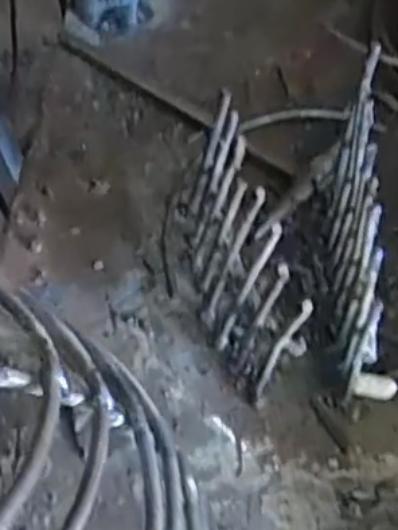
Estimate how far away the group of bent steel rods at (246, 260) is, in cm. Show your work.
Opposite edges: (224, 93), (258, 402)
True size ≈ 16.8 cm
Apparent size = √((258 - 224)² + (402 - 93)²) = 311 px
Focal length ≈ 790 px
Depth = focal length · true size / apparent size = 790 · 16.8 / 311 = 42.7 cm
